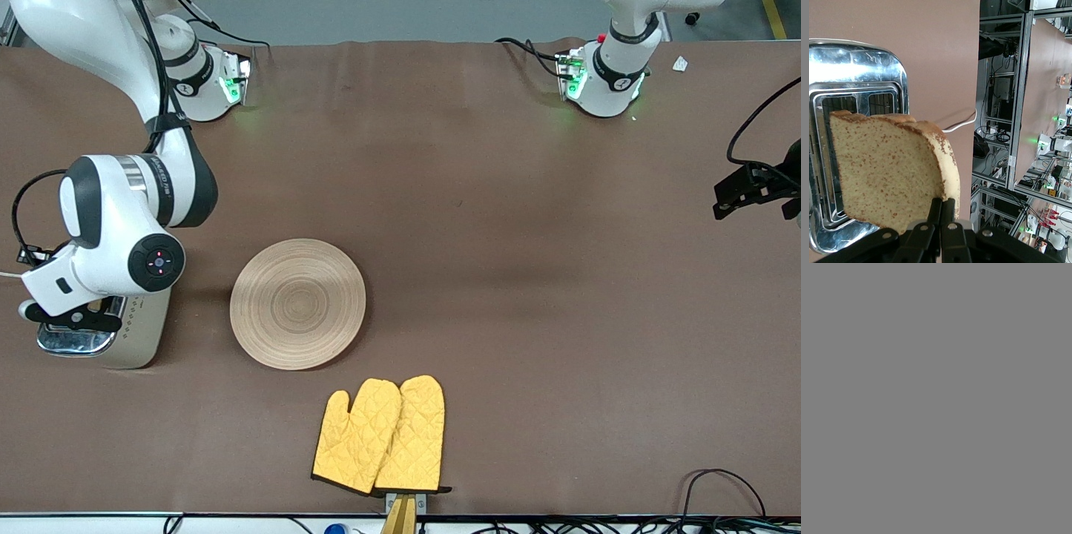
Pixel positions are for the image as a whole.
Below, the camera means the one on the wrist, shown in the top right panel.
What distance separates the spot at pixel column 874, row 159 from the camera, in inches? 7.4 in
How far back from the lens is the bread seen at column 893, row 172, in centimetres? 17.9 cm
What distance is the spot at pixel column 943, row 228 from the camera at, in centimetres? 11.6 cm
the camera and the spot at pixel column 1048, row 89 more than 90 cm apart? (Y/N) Y
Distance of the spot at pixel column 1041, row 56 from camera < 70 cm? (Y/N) N
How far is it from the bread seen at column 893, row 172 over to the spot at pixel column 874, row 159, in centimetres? 2.3 cm
